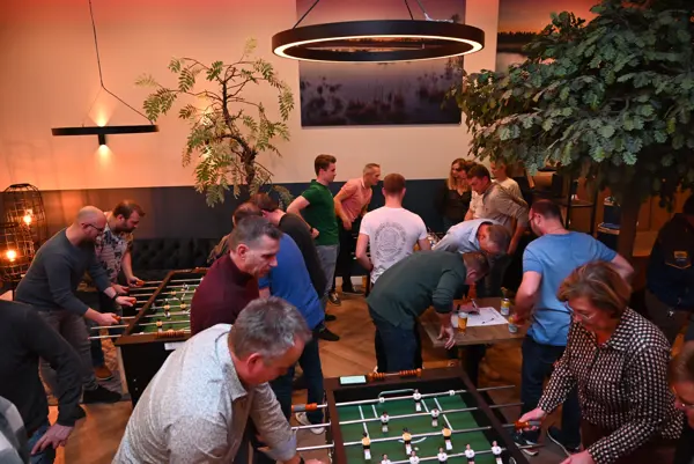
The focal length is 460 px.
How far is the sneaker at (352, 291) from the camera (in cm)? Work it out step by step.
Opposite edges: (342, 291), (364, 292)
Physical size across the line of sight: about 28.3 cm
Apparent size = sqrt((364 - 342)^2 + (292 - 291)^2) = 22 px
Depth = focal length * physical size / apparent size = 460 * 28.3 / 22 = 591.7 cm
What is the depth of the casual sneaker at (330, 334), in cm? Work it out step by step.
Opposite edges: (318, 332), (339, 338)
Physical size across the line of sight: about 23.0 cm
Apparent size = sqrt((339 - 318)^2 + (338 - 332)^2) = 22 px
Depth = focal length * physical size / apparent size = 460 * 23.0 / 22 = 480.9 cm
